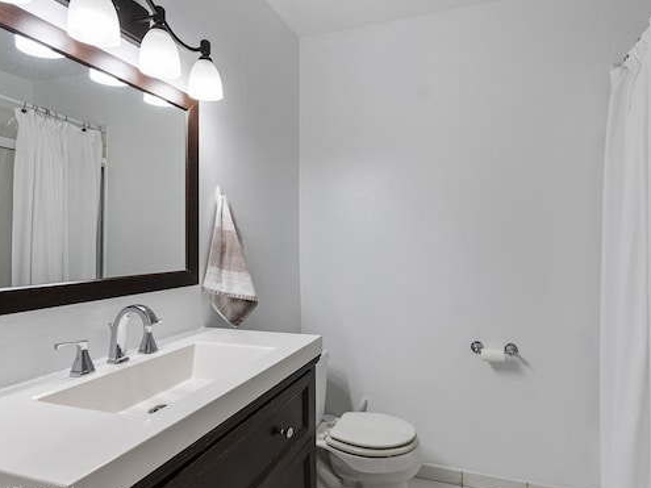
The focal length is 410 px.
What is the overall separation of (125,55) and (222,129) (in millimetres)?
486

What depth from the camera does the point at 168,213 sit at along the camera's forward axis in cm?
143

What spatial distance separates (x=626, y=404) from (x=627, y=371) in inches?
4.7

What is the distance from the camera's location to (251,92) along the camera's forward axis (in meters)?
1.93

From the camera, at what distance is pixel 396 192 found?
7.31ft

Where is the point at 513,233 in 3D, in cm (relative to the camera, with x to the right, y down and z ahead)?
(94, -5, 203)

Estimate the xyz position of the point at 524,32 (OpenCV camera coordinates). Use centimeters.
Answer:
(98, -104, 199)

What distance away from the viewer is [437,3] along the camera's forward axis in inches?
80.9

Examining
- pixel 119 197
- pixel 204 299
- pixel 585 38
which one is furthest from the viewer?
pixel 585 38

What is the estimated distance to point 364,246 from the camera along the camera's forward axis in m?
2.30

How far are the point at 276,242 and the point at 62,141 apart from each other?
1182 millimetres

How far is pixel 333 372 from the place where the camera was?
2.38 metres

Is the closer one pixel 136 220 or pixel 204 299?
pixel 136 220

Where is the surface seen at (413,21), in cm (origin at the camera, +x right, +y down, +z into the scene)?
(47, -119, 218)

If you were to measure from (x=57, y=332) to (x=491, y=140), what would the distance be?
196cm

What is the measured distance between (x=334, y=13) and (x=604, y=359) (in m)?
2.11

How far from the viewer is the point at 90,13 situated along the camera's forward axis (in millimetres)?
1015

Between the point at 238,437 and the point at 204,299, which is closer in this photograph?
the point at 238,437

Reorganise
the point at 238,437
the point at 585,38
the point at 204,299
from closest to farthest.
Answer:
the point at 238,437 < the point at 204,299 < the point at 585,38

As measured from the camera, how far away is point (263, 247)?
79.8 inches

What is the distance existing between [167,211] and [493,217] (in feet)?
5.01

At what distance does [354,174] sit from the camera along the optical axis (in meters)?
2.32

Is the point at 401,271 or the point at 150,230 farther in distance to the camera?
the point at 401,271
